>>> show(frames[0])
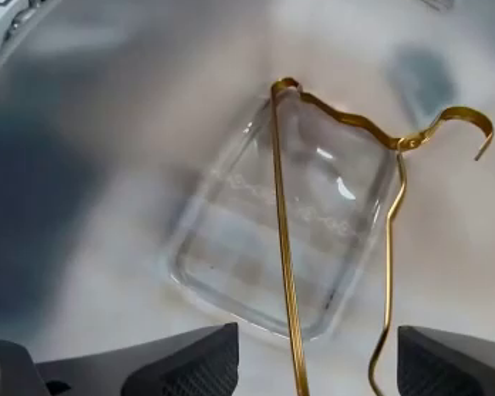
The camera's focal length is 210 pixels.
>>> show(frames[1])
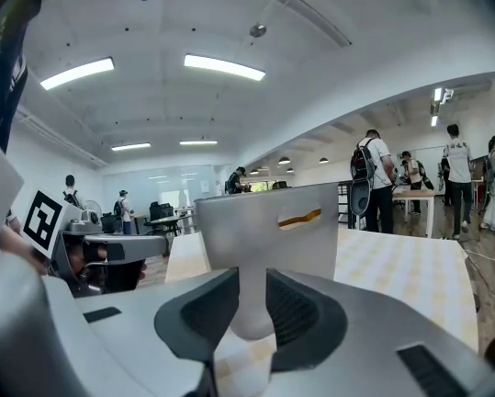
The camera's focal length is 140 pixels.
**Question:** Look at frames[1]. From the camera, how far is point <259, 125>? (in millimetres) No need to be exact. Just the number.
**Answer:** 4672

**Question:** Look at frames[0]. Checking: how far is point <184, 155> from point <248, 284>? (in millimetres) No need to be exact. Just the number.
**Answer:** 191

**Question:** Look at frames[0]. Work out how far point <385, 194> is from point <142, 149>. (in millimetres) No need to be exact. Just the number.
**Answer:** 358

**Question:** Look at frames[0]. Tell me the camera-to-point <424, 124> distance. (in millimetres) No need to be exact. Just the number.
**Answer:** 270

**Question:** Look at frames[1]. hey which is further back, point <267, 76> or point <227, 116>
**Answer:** point <227, 116>

